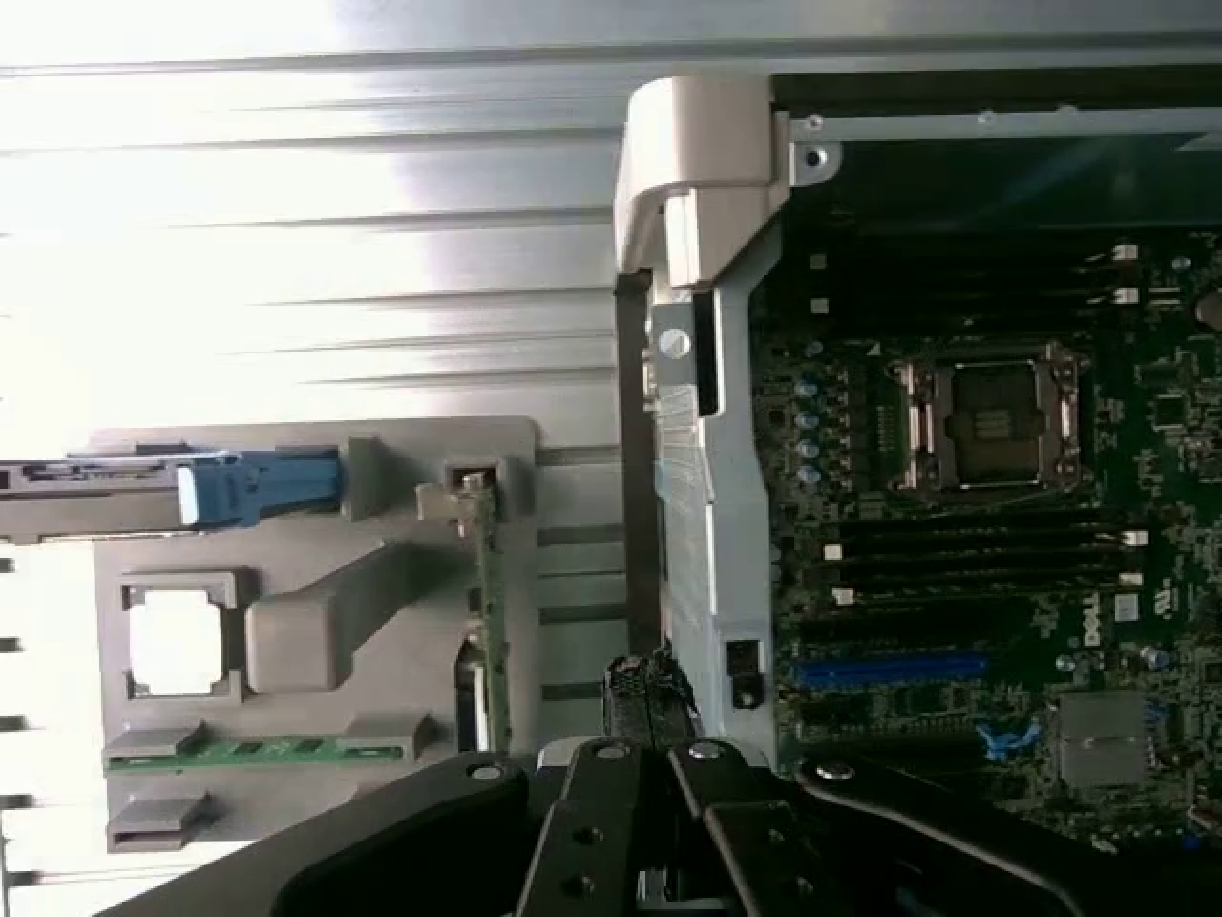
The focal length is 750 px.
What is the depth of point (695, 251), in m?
0.212
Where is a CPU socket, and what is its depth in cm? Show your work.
Location: (990, 409)
Edge pixels: (908, 419), (1078, 416)
Size in the image = √((1078 − 908)² + (419 − 416)²) = 170 px
Actual size ≈ 8.6 cm
Distance = focal length × actual size / size in the image = 750 × 8.6 / 170 = 37.9 cm
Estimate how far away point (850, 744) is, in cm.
36.8
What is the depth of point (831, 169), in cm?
21.1
